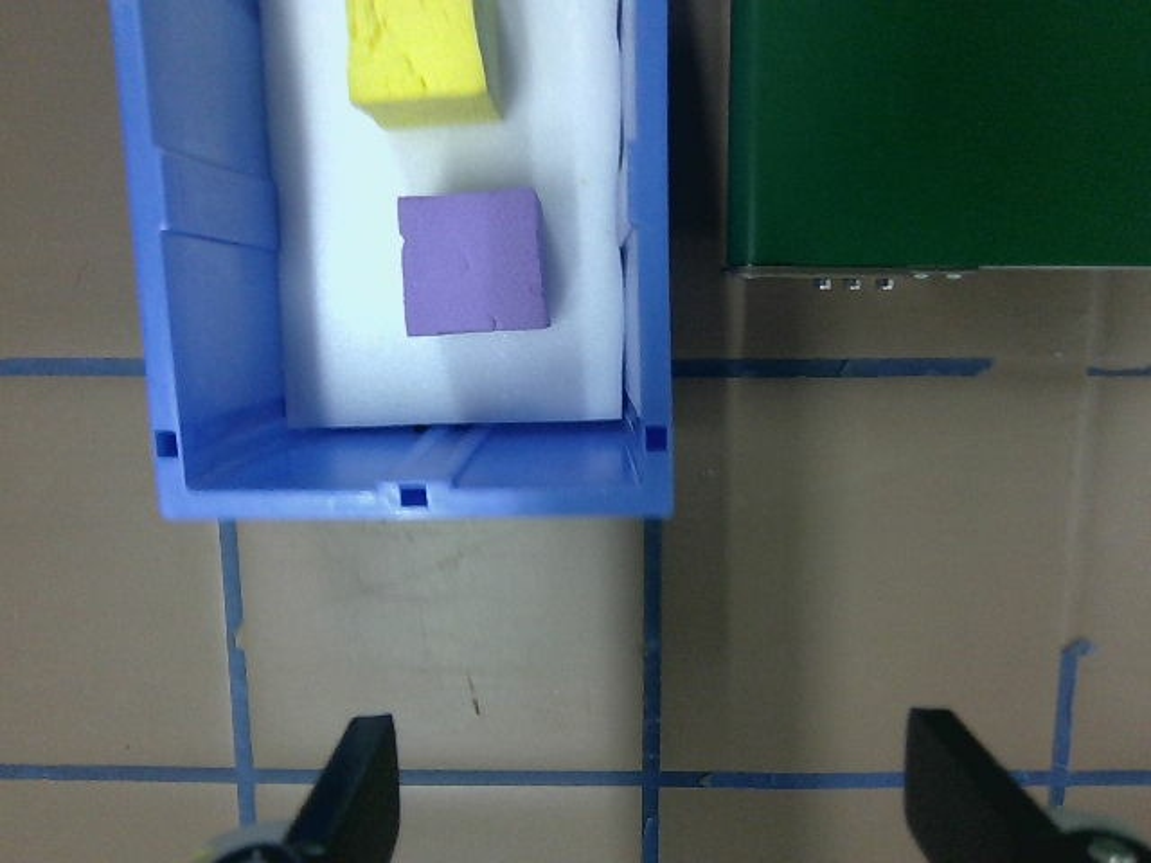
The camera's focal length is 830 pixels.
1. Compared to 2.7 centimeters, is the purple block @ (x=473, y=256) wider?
yes
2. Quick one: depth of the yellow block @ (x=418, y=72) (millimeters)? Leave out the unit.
355
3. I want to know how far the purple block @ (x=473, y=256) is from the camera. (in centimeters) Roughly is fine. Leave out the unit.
38
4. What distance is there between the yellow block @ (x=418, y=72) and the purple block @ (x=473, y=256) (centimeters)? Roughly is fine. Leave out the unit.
8
